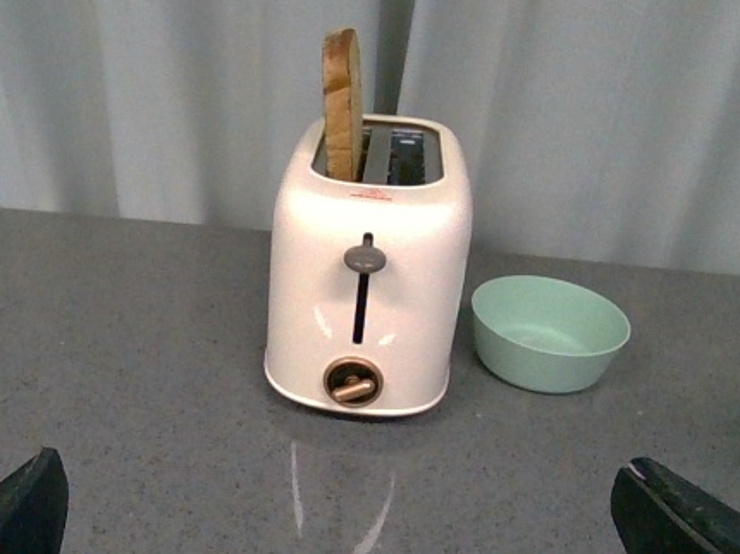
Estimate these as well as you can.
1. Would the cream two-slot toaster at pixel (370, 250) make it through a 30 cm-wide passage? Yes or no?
yes
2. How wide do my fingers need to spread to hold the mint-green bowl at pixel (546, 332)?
11.1 cm
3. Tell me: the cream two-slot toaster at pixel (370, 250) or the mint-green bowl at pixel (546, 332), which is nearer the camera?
the cream two-slot toaster
